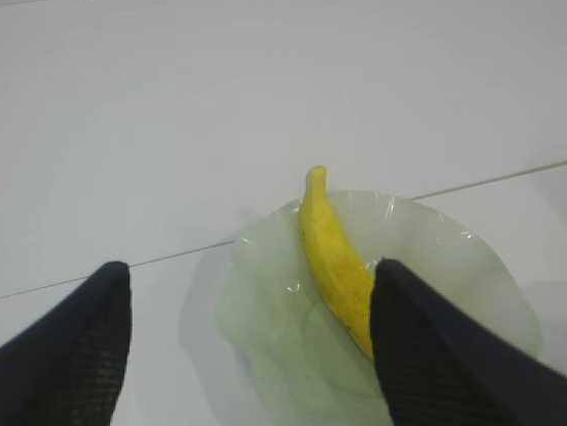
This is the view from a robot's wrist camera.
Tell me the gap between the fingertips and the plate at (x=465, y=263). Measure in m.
approximately 0.327 m

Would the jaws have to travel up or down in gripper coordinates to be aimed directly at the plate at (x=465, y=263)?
down

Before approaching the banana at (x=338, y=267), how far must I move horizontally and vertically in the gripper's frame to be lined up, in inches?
2.8 in to the right, 5.7 in down

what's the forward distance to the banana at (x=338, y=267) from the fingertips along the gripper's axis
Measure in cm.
approximately 24.0 cm

